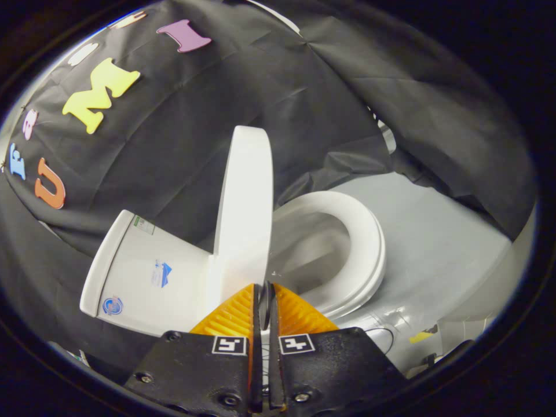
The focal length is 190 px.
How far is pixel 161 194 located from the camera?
0.876 meters

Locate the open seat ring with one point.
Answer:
(362, 248)

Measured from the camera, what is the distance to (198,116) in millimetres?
700

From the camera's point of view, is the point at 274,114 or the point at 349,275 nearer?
the point at 349,275

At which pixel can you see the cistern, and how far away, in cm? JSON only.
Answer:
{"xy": [146, 278], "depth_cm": 33.8}

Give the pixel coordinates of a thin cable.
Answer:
(392, 337)

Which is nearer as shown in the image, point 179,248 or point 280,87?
point 179,248

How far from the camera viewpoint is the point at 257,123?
0.835 meters

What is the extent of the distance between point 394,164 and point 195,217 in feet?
3.982

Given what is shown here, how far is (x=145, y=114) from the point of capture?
22.45 inches

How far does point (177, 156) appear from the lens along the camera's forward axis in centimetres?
78.5

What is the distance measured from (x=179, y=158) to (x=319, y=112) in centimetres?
75.3

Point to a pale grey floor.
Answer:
(436, 232)

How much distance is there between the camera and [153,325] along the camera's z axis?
25.6 cm

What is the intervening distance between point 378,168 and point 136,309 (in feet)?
3.960

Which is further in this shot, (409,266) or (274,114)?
(274,114)

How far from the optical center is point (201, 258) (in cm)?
54.2

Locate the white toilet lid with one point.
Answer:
(244,209)

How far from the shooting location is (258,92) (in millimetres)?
720

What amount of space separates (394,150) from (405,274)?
799mm

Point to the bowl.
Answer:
(309,255)

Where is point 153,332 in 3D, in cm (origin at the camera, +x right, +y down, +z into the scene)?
(-26.1, 30.9, 24.0)

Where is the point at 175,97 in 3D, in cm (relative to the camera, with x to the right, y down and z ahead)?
(-43.7, -57.6, 58.5)
